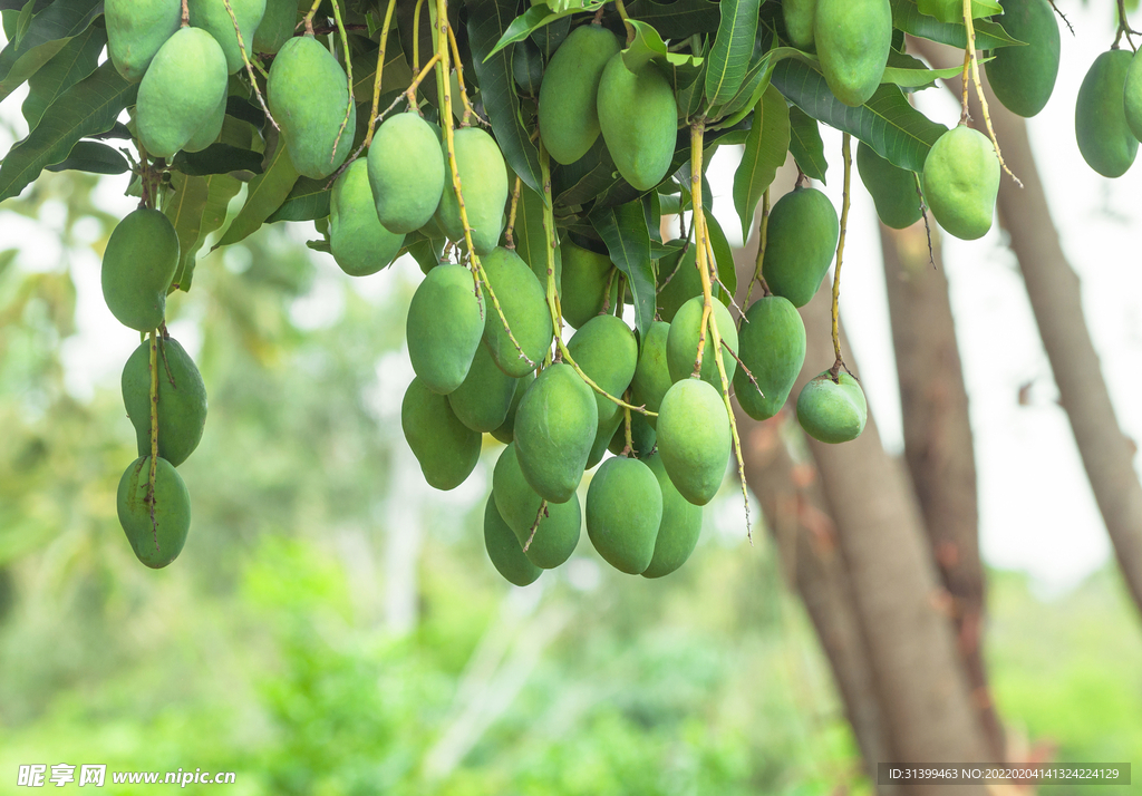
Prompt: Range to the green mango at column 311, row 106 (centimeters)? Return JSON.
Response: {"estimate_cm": 102.4}

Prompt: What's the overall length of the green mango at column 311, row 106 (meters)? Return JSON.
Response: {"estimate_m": 0.099}

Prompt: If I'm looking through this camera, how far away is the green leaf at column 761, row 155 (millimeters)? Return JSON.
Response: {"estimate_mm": 1168}

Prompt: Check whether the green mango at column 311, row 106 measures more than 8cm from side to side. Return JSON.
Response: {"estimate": false}

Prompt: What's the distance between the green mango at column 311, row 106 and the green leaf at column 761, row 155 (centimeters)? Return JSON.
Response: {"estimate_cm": 36.0}

